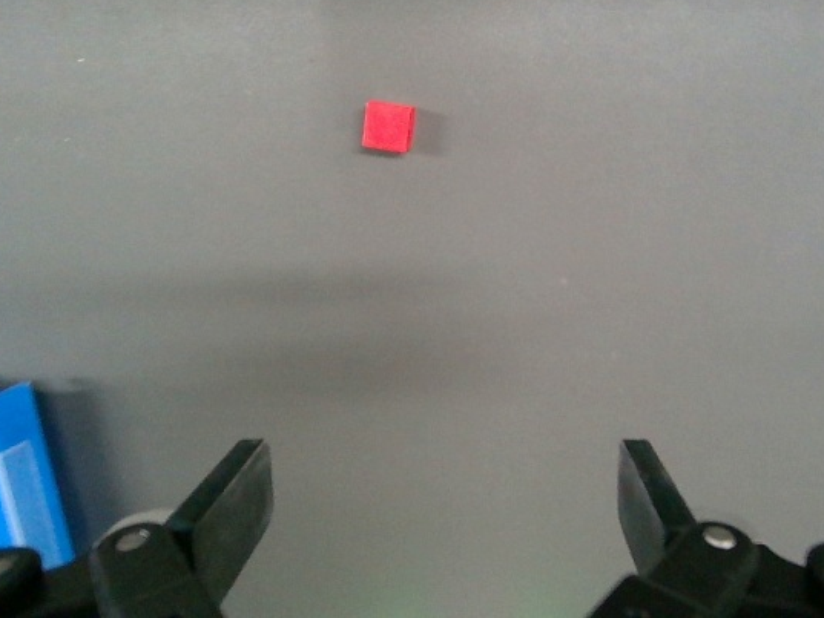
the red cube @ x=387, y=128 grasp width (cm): 4.0
